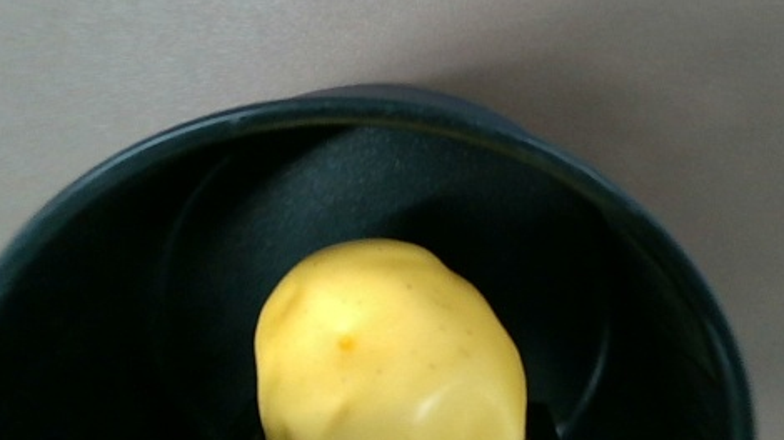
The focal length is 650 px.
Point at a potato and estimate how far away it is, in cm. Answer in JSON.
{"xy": [392, 415], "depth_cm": 12.2}
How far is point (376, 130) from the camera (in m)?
0.19
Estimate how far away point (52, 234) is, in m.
0.13
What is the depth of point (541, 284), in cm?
20.3
